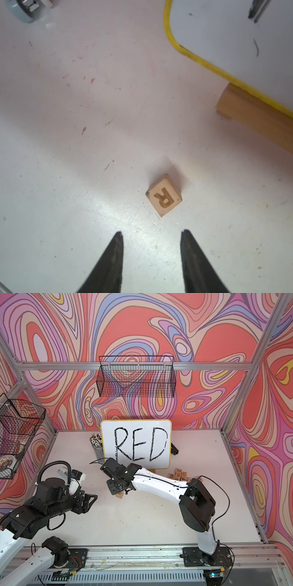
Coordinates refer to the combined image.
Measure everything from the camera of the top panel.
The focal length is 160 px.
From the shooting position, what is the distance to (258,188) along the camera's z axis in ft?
0.620

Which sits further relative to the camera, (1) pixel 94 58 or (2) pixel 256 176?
(1) pixel 94 58

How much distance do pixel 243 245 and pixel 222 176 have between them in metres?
0.080

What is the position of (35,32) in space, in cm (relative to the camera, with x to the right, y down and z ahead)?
(-15.7, -15.2, 24.2)

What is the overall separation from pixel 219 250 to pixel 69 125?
0.244 meters

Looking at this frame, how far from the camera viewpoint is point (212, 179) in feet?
0.648

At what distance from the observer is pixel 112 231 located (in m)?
0.216

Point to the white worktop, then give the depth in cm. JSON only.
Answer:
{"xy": [28, 152], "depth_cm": 23.9}

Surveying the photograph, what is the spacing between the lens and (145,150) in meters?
0.212

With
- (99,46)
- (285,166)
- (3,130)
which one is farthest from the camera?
(3,130)

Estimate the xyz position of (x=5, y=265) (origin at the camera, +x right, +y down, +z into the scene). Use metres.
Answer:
(-0.195, 0.155, 0.239)

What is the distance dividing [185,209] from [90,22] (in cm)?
26.5

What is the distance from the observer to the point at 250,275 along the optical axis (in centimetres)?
18.8

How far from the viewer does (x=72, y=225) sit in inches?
8.88

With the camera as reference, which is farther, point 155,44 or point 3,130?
point 3,130

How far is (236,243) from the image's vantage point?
191 millimetres

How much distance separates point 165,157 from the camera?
0.208 m

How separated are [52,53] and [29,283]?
0.980 ft
